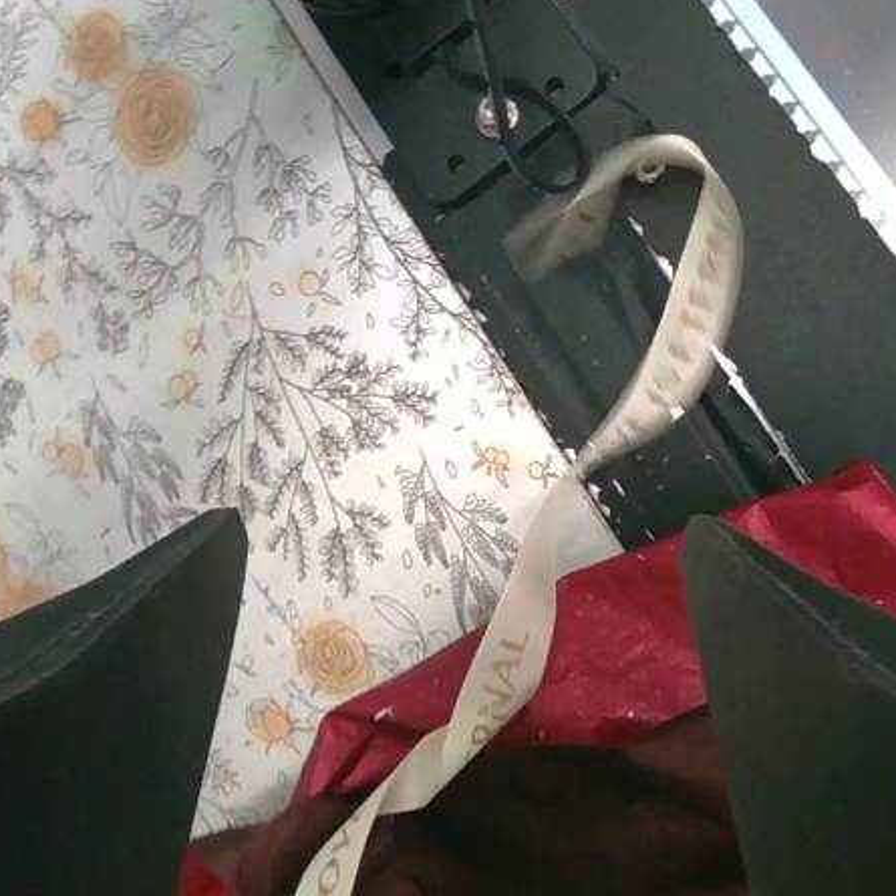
To reach the cream ribbon at (x=562, y=230), the hand has to go right.
Along the camera's viewing axis, the cream ribbon at (x=562, y=230) is 28.8 centimeters out.
